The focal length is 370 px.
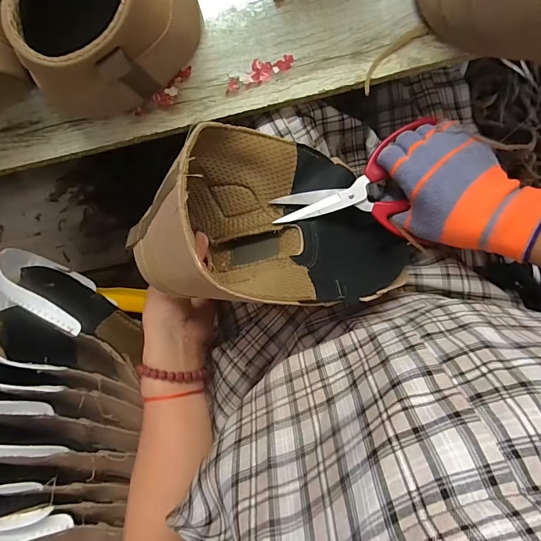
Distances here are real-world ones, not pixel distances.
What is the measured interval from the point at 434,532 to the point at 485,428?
0.05 m

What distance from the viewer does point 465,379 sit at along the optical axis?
185 mm

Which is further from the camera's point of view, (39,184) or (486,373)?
(39,184)

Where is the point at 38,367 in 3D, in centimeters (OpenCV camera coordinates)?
(-21.2, 8.7, 34.5)

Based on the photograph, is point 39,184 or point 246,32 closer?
point 246,32

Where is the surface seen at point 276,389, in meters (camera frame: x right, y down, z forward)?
(0.004, 0.080, 0.254)

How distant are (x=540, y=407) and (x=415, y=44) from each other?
0.30 m

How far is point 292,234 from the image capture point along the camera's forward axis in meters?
0.35

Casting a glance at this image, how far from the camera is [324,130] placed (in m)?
0.37

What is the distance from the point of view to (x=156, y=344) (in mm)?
346

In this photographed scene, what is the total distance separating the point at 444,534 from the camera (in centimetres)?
12.9

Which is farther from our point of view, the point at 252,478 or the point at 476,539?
the point at 252,478

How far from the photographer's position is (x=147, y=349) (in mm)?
351

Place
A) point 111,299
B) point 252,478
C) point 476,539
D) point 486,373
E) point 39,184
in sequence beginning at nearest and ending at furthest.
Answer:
point 476,539, point 486,373, point 252,478, point 111,299, point 39,184

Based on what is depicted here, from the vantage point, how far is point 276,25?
328 mm

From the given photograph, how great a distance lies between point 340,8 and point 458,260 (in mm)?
263

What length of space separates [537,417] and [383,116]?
0.33 m

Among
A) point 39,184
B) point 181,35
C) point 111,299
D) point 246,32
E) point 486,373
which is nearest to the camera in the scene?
point 486,373

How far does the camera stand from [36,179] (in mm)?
923

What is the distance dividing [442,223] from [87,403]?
1.236ft

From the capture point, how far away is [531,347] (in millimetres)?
198

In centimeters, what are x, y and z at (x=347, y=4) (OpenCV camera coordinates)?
(7.0, -24.1, 32.1)

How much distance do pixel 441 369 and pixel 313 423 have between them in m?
0.08
